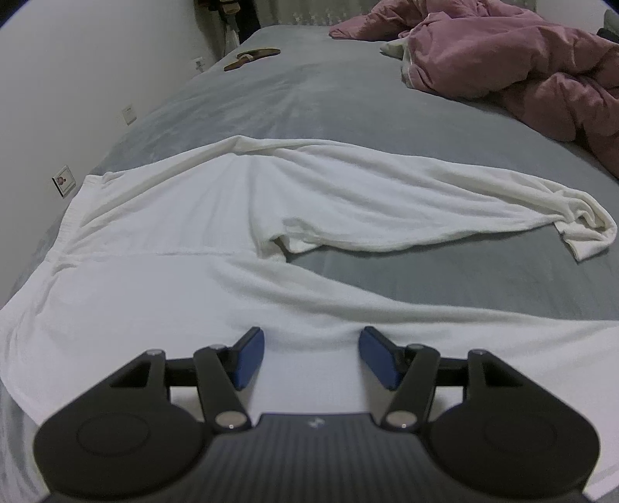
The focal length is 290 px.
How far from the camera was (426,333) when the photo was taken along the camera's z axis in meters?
0.153

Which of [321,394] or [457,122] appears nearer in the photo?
[321,394]

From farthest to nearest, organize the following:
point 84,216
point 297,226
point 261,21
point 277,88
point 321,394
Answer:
point 261,21, point 277,88, point 84,216, point 297,226, point 321,394

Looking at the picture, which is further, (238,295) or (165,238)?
(165,238)

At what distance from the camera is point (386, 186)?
0.230 metres

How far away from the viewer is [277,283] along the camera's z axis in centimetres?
17.7

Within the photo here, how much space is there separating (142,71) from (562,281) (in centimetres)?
173.8

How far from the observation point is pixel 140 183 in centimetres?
24.6

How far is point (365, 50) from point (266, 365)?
0.844 metres

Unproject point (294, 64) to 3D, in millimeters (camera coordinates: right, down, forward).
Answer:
(-50, -461, 546)

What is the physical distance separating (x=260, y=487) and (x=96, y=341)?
0.179m

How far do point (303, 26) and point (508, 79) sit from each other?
1.157 metres

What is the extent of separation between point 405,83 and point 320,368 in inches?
19.67

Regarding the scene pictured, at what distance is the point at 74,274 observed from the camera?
7.28 inches

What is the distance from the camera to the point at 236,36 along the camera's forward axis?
1.651 meters

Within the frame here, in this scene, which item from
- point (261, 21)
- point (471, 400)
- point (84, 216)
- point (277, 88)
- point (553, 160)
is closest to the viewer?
point (471, 400)

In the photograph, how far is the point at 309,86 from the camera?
0.413m

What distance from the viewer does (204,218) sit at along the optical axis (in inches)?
8.64

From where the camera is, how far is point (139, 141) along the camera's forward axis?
32.7 cm

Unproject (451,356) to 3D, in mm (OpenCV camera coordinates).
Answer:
(75, 51, 142)

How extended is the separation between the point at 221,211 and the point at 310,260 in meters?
0.089

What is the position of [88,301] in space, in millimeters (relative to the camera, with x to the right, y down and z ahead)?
(-175, 29, 169)

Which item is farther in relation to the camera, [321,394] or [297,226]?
[297,226]
